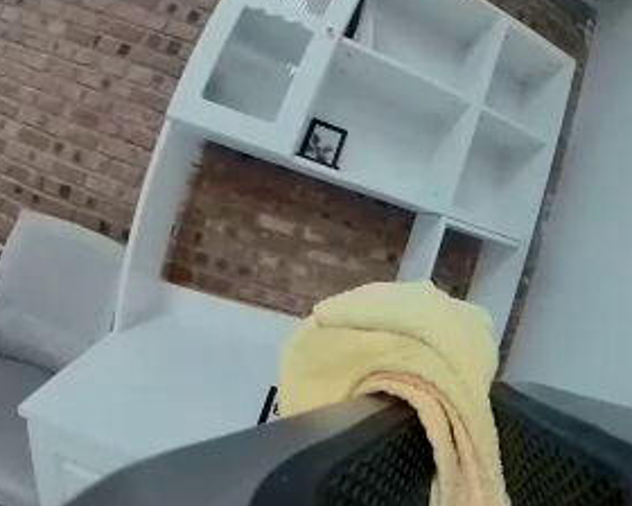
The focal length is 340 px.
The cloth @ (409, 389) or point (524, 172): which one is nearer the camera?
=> Going with the cloth @ (409, 389).
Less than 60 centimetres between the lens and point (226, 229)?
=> No.
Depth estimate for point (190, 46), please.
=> Close to 105 centimetres.
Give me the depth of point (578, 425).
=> 6 centimetres, roughly.
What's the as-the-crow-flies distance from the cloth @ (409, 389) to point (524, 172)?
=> 108 centimetres or so.
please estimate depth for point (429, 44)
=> Depth: 98 centimetres.
